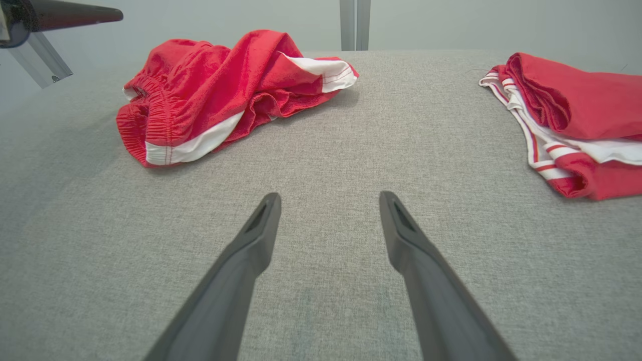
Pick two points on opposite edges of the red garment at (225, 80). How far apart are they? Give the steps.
True size ≈ 19.1 cm
Edges: (119, 129), (296, 48)
Size in the image = √((296 − 119)² + (129 − 48)²) = 195 px
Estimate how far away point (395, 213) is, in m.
0.091
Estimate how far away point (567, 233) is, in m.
0.165
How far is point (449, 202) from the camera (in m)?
0.186
